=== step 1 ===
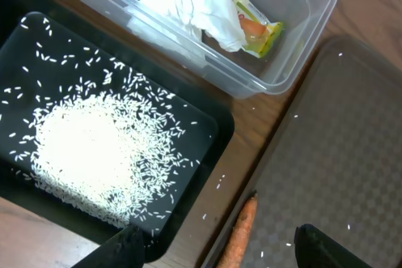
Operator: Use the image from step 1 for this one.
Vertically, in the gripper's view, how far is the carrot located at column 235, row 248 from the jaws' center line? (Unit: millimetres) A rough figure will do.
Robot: down 167
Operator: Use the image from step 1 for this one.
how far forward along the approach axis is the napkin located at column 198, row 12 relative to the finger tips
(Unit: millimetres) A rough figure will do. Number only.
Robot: 257
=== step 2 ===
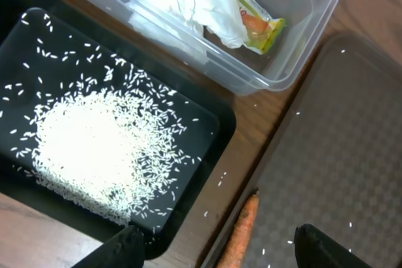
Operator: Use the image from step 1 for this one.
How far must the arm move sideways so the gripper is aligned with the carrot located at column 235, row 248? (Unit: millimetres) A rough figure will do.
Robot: right 21
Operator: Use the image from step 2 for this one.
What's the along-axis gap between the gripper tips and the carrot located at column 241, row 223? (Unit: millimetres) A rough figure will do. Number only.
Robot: 167
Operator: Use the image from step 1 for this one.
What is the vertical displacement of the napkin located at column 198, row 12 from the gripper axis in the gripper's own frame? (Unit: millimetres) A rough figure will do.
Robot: up 77
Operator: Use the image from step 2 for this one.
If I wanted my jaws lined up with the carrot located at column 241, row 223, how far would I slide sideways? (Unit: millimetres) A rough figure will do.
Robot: right 29
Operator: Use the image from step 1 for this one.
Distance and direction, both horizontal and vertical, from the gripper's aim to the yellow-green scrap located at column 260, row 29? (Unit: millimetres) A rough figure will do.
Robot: right 53 / up 59
